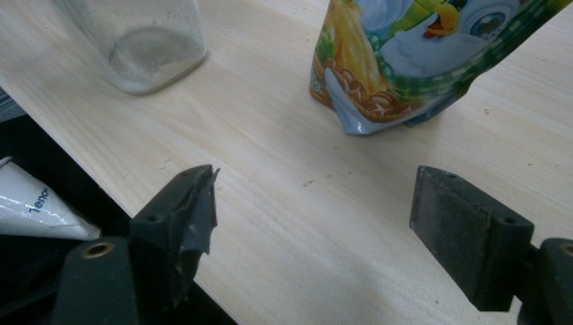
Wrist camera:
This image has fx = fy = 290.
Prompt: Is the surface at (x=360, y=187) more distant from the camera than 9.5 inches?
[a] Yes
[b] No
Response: [b] No

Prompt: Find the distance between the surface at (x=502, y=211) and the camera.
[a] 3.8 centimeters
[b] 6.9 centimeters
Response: [b] 6.9 centimeters

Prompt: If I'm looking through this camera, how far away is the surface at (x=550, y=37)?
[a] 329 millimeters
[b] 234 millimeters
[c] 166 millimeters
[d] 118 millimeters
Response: [b] 234 millimeters

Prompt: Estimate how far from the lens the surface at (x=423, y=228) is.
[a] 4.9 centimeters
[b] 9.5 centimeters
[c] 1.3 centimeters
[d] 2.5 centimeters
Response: [b] 9.5 centimeters

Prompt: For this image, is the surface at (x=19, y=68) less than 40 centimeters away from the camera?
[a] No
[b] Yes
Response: [b] Yes

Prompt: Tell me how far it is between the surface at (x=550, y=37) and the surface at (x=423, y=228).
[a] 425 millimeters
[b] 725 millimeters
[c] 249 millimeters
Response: [c] 249 millimeters

